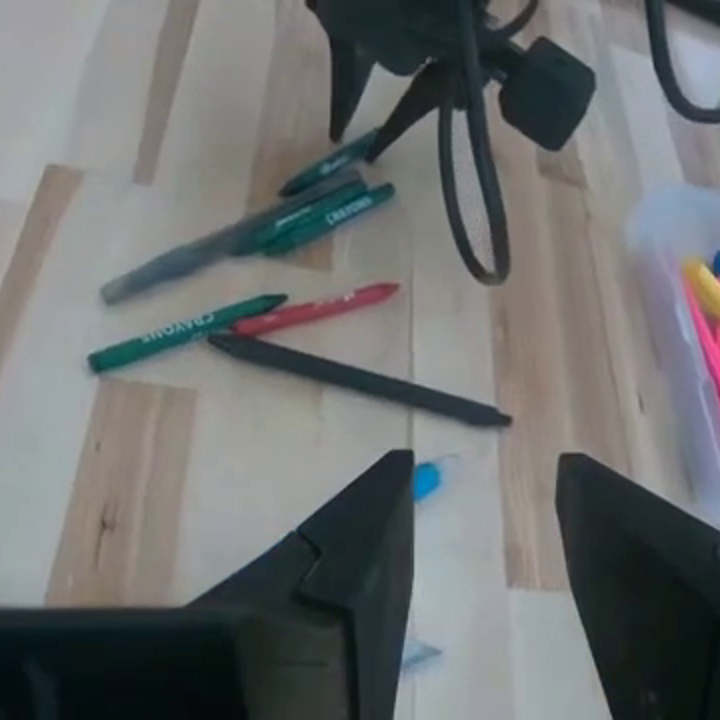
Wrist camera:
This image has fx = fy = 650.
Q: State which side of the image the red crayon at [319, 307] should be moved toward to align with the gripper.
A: right
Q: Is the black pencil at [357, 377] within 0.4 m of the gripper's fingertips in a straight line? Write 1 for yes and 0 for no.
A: 1
